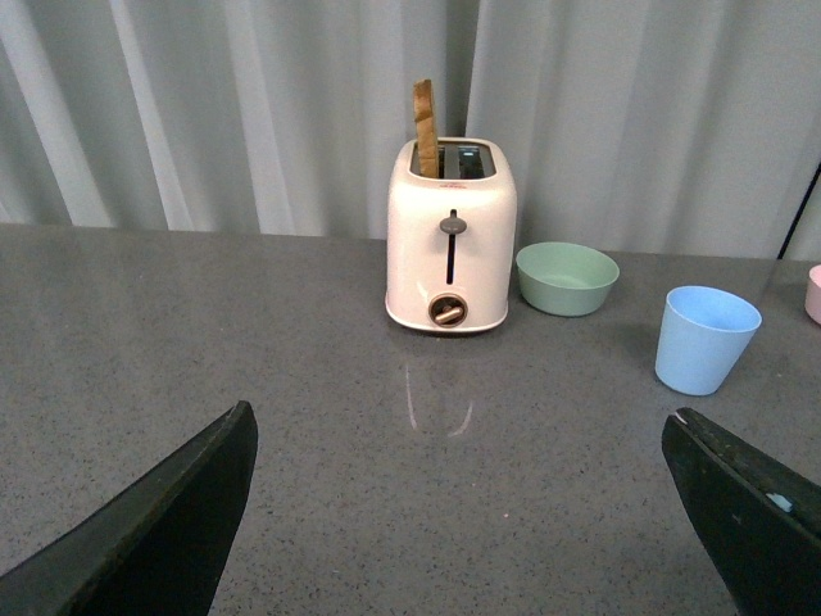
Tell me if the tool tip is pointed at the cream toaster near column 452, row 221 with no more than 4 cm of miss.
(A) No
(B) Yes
(A) No
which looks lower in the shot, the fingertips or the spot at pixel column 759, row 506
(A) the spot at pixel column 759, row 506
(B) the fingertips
(A) the spot at pixel column 759, row 506
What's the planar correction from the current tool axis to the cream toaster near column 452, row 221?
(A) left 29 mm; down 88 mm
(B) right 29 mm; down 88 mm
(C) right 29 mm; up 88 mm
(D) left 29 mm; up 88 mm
(B) right 29 mm; down 88 mm
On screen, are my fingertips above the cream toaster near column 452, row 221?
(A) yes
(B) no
(B) no
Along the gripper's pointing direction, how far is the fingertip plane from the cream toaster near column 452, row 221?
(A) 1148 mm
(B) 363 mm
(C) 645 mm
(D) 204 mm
(B) 363 mm
